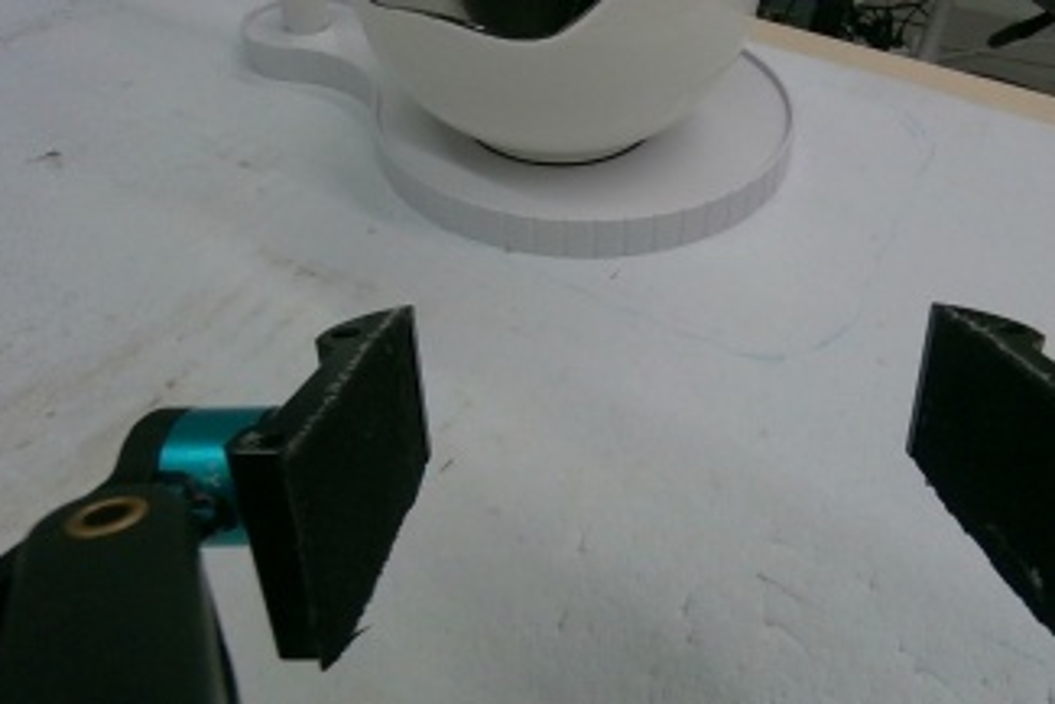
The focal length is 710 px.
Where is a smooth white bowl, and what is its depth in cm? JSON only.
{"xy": [563, 98], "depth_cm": 20.7}
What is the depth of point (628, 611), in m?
0.16
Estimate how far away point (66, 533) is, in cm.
6.4
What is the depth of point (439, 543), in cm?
16.9
